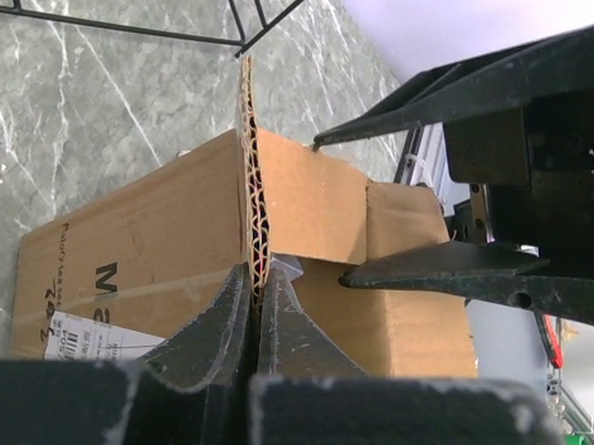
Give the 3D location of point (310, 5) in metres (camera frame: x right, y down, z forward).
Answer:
(0.017, -0.288, 0.650)

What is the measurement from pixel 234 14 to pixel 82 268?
34.9 centimetres

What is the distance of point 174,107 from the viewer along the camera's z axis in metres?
0.450

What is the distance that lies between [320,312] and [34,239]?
7.41 inches

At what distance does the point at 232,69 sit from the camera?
0.518m

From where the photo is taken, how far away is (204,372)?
0.073 metres

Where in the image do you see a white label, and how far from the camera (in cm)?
(84, 337), 24.0 cm

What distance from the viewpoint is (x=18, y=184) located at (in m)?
0.337

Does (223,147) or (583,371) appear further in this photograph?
(583,371)

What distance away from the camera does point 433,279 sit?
0.220 m

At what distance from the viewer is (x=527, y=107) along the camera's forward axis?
0.215m

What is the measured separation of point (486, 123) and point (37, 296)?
0.268 m

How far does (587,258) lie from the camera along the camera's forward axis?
0.207 meters

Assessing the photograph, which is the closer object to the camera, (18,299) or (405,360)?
(405,360)

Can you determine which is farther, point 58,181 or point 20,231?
point 58,181

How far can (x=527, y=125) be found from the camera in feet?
0.711

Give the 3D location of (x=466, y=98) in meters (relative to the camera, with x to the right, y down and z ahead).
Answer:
(0.067, -0.049, 0.197)
